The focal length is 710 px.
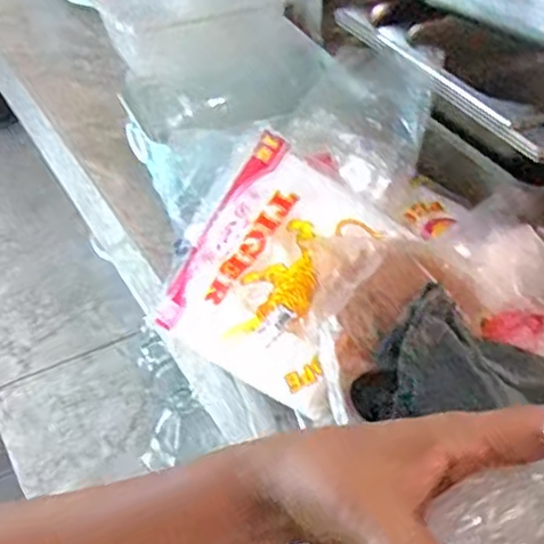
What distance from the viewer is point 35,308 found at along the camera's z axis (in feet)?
3.125

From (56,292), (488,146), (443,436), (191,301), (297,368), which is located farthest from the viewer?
(56,292)

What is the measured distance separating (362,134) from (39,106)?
39.7cm

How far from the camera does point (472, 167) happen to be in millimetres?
561

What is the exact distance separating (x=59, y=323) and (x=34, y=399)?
12.3 centimetres

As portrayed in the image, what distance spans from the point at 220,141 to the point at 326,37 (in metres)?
0.318

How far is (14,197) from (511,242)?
85.8 cm

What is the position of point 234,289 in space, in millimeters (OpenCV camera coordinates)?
(-25, 11, 475)

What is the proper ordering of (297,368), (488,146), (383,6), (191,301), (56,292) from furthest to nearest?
(56,292)
(383,6)
(488,146)
(191,301)
(297,368)

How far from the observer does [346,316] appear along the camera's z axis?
1.413 ft

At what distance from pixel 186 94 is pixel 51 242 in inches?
18.05

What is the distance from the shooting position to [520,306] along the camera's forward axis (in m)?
0.457

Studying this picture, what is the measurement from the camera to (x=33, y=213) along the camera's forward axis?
1079mm

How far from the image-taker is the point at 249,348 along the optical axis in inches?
17.94

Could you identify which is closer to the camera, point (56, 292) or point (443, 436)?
point (443, 436)

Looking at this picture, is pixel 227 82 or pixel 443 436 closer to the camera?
pixel 443 436

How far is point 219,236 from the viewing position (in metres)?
0.494

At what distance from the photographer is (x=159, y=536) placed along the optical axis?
326mm

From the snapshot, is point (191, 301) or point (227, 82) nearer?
point (191, 301)

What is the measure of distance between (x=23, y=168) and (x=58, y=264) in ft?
0.693

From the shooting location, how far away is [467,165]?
55.9 cm

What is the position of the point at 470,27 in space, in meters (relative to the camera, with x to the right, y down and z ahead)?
(0.173, -0.212, 0.618)

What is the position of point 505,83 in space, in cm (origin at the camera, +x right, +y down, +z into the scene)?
(21.6, -17.4, 65.5)
